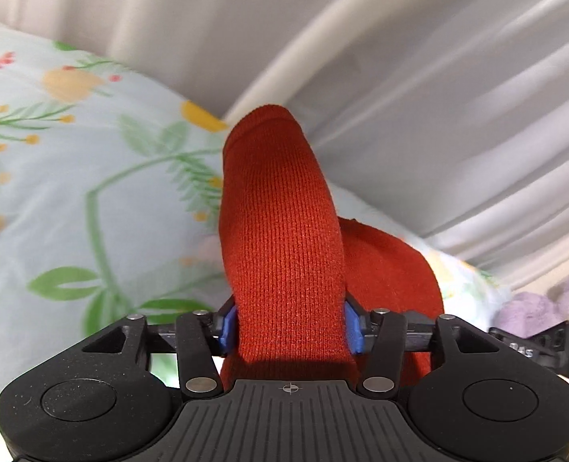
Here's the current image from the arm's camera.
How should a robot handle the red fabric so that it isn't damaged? Grip a fold of it gently and lift slowly, without snagging or stretching the cloth.
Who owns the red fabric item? Can't tell from the photo
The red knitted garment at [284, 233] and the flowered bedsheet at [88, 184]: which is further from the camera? flowered bedsheet
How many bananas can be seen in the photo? None
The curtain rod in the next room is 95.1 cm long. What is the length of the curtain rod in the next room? 95.1 cm
